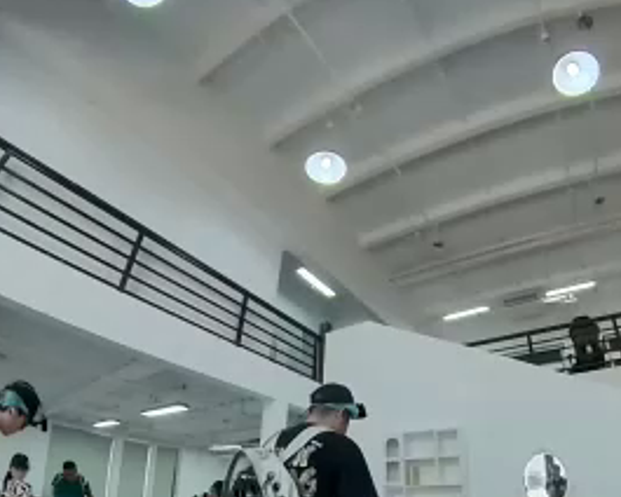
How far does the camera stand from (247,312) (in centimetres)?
445.1

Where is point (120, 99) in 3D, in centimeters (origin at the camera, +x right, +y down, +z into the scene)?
(-219.3, -181.1, 413.0)

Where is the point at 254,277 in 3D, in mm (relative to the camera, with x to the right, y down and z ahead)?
(-760, 377, 4879)

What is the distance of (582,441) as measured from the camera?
2449 millimetres

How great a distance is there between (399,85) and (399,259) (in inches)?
128.39

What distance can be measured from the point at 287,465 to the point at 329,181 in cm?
406.8

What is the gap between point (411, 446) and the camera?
3.40 metres

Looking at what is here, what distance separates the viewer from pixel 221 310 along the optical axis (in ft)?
13.60

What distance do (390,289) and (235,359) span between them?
167.19 inches

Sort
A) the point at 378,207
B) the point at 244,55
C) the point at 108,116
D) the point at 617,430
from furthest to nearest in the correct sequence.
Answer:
the point at 378,207
the point at 244,55
the point at 108,116
the point at 617,430

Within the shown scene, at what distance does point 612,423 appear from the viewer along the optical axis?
7.827 ft

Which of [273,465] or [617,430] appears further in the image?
[617,430]

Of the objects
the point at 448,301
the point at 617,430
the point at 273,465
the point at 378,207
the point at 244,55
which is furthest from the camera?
the point at 448,301

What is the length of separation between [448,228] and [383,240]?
3.949ft

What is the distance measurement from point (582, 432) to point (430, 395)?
1772 millimetres

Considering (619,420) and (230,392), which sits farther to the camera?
(230,392)

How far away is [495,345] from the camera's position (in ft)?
16.81

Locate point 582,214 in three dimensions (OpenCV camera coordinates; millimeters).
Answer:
(4594, -907, 5234)

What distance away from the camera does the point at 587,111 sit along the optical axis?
14.045ft

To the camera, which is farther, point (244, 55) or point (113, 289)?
point (244, 55)

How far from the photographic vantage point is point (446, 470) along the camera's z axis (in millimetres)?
3021

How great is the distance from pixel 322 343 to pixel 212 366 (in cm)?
203.2

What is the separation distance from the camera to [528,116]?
4490 millimetres
